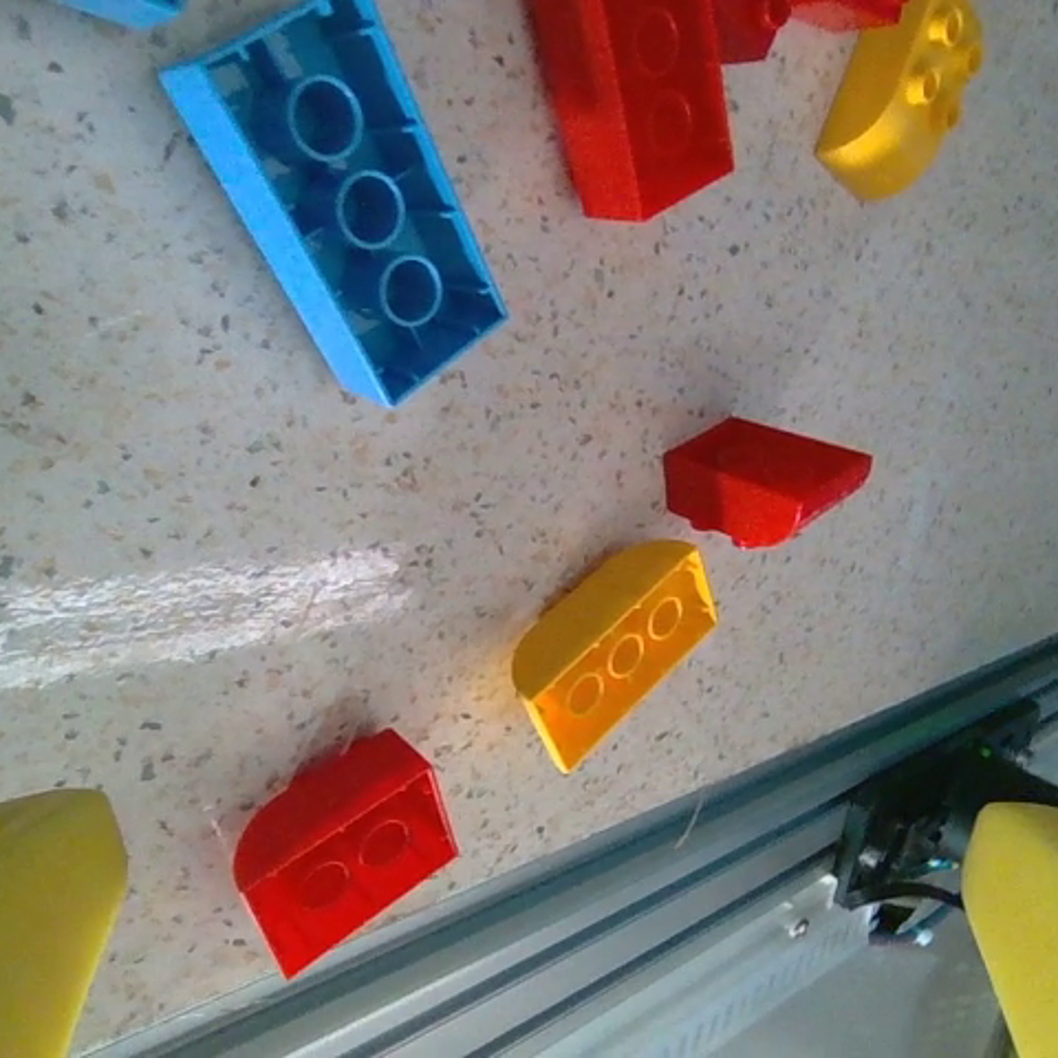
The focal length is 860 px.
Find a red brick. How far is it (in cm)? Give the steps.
Location: (347, 847)
Opposite edges: (250, 909), (434, 773)
Apparent span = √((434 − 250)² + (909 − 773)²) = 229 px
True span ≈ 4.7 cm
Distance from the camera = focal length × true span ÷ apparent span = 860 × 4.7 ÷ 229 = 17.7 cm
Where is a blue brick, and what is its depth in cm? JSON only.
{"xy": [336, 199], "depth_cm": 14.3}
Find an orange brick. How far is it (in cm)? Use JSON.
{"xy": [616, 653], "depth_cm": 23.1}
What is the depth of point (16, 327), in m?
0.139
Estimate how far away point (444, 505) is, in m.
0.205
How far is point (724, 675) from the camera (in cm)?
30.5
